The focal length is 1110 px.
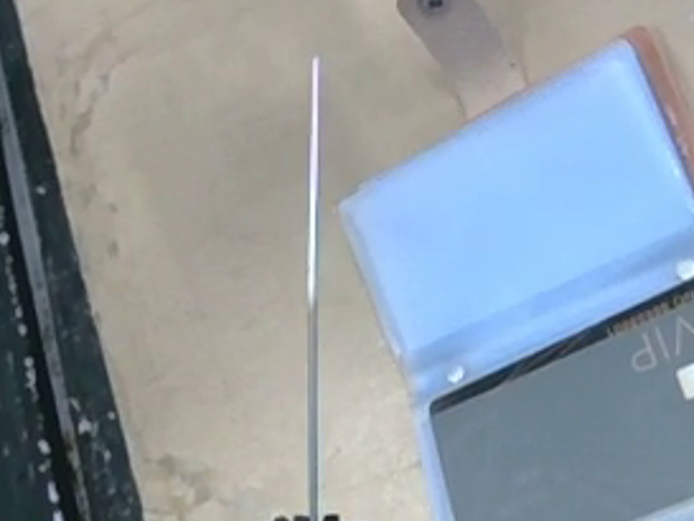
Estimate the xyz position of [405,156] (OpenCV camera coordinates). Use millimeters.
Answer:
(19, -35, 373)

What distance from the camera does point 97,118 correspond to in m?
0.483

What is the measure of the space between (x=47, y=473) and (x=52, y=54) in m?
0.211

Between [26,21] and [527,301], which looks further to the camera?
[26,21]

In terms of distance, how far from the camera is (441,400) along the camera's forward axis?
31.4 centimetres

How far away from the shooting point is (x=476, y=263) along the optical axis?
32.4cm

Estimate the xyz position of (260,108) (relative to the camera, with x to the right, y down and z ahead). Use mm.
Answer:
(-33, -58, 423)

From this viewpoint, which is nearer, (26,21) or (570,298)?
(570,298)

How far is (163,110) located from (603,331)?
0.233 m

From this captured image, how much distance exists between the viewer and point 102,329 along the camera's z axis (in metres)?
0.430

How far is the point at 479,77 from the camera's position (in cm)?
36.2

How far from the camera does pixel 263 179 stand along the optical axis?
1.336ft

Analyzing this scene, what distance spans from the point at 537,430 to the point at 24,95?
1.092 ft

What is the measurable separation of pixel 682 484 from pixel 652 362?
0.033 metres

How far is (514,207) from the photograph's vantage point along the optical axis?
1.054 feet

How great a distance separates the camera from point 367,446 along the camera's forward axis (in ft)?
1.108

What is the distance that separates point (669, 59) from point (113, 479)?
237mm

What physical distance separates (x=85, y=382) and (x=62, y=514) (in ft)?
0.171

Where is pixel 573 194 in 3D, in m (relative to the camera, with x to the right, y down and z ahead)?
(0.063, -0.018, 0.312)

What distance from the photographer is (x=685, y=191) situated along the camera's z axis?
0.969ft
